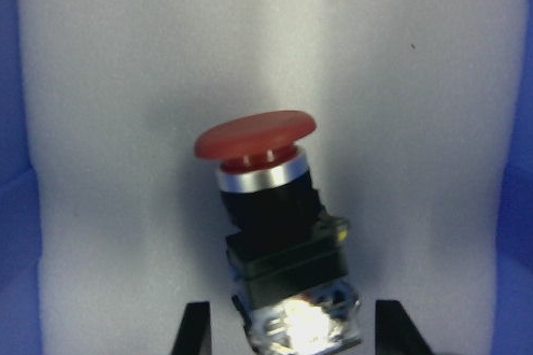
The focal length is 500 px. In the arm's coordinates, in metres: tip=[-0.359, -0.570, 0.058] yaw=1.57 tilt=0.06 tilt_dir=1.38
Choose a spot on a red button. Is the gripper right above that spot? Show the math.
Red button: at (269, 213)
Where the gripper would land: (291, 325)
Offset right in the image ≈ -0.007 m
Offset up in the image ≈ 0.038 m
Image right, in the arm's axes = (cos(yaw), sin(yaw)) = (cos(1.57), sin(1.57)) = (0.001, 1.000)
Image up, in the arm's axes = (-sin(yaw), cos(yaw)) = (-1.000, 0.001)
Move = offset right * image right + offset up * image up = -0.007 * (0.001, 1.000) + 0.038 * (-1.000, 0.001) = (-0.038, -0.007) m
Goal = tip + move = (-0.359, -0.570) + (-0.038, -0.007) = (-0.397, -0.577) m
Distance to move = sqrt((-0.038)^2 + (-0.007)^2) = 0.039 m
Lined up (within 0.02 m)? 0.039 >= 0.02, so no
